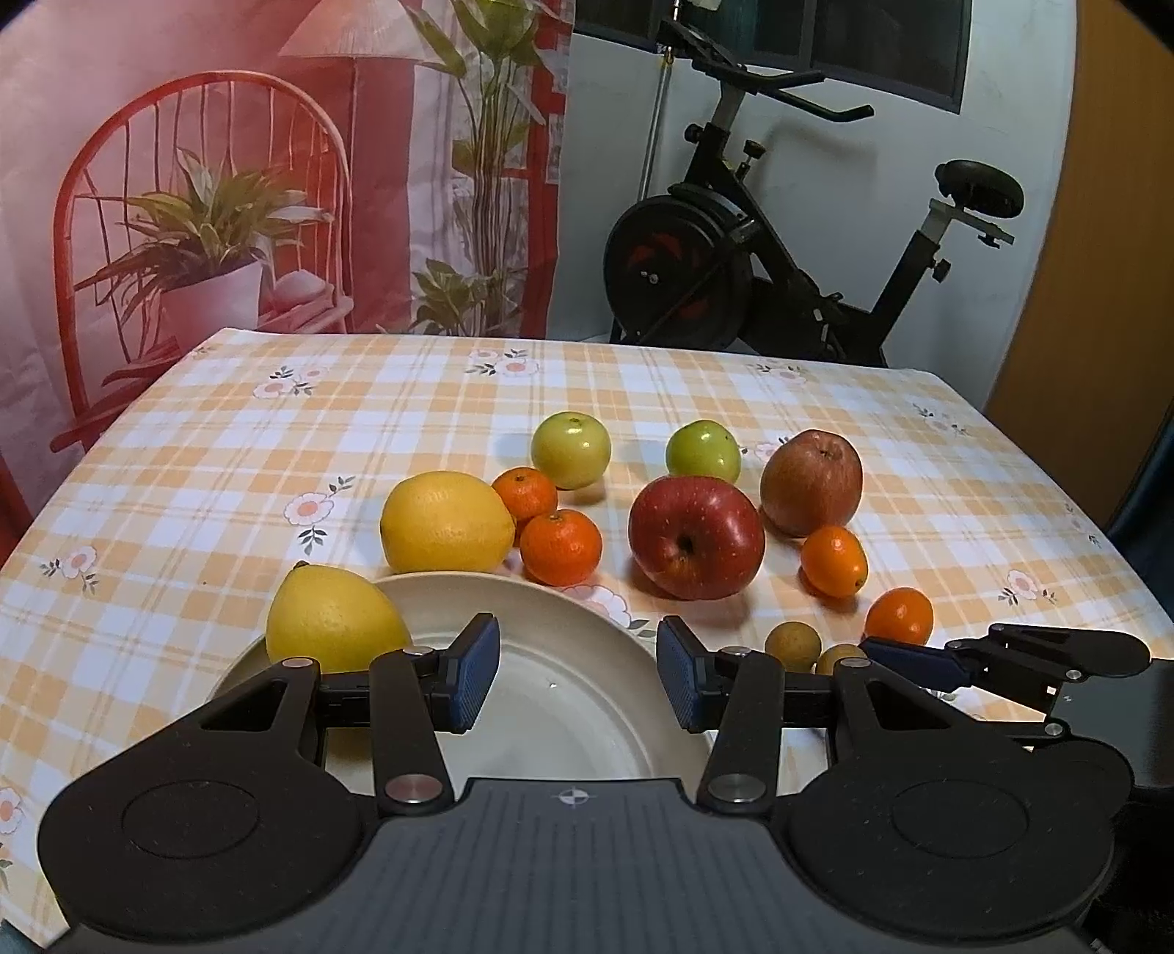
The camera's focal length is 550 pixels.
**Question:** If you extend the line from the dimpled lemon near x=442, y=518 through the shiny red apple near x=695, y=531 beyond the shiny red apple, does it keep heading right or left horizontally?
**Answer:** right

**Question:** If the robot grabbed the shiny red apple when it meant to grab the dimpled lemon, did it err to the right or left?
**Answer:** right

